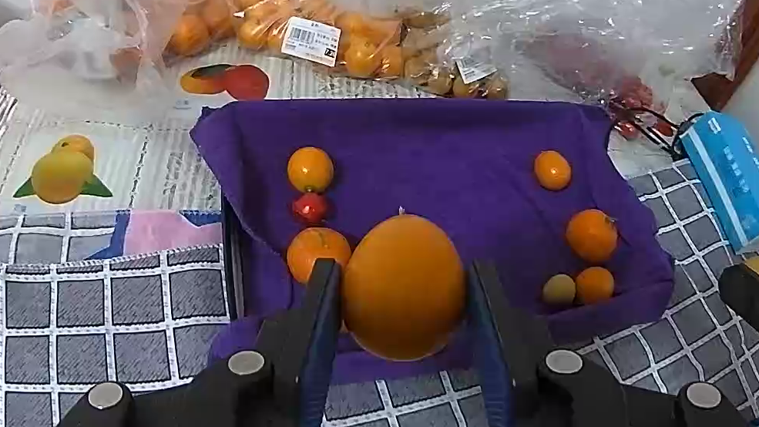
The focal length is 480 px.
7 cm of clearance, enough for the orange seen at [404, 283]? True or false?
true
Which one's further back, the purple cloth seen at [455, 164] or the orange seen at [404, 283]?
the purple cloth
